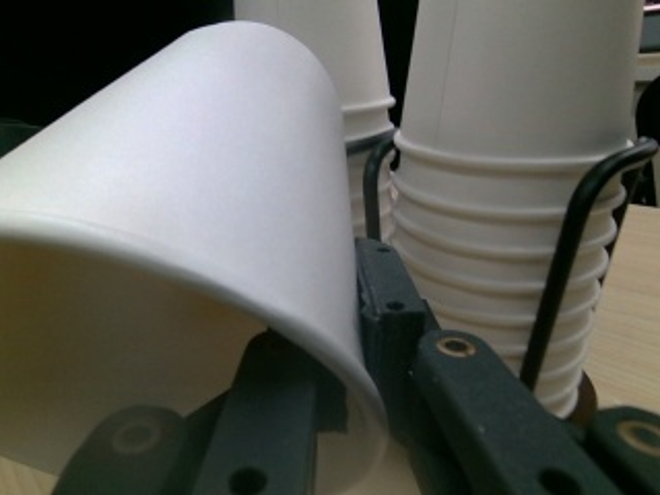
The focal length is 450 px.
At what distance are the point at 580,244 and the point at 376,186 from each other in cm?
8.0

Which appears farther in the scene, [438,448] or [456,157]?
[456,157]

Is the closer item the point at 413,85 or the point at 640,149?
the point at 640,149

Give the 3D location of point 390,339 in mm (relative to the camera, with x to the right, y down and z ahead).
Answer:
(10, 15, 73)

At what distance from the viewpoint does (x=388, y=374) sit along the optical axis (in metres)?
0.073

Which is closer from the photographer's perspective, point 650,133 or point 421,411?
point 421,411

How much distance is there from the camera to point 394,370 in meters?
0.073

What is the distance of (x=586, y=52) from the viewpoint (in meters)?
0.140

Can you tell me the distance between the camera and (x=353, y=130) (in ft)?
0.704

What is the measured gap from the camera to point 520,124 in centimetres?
14.6

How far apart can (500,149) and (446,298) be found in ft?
0.195

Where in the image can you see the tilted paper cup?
(145,238)

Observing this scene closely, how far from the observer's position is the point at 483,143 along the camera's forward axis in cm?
15.2

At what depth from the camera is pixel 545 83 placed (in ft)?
0.467

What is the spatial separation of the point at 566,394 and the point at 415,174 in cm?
11.3

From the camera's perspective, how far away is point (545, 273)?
0.163 metres

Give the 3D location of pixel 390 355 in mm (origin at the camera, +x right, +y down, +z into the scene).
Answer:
(10, 17, 73)
